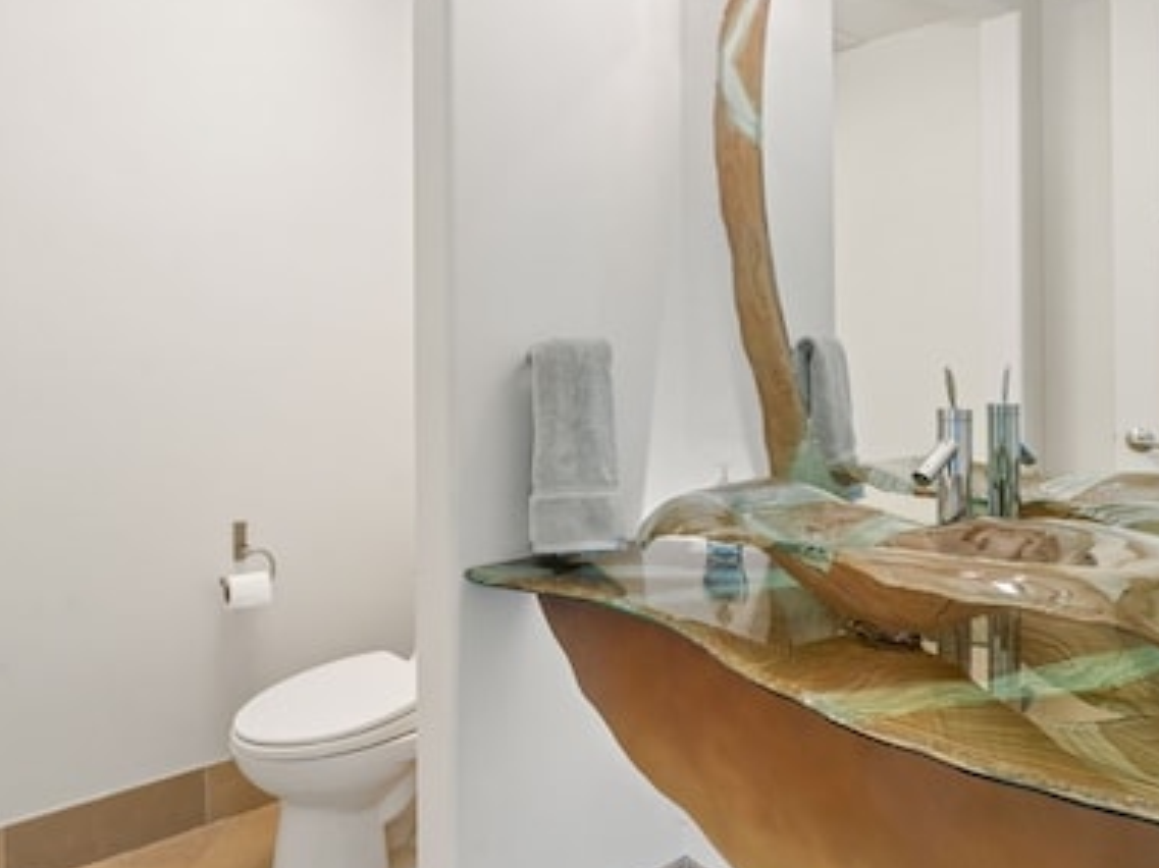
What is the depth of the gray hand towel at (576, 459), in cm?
152.9
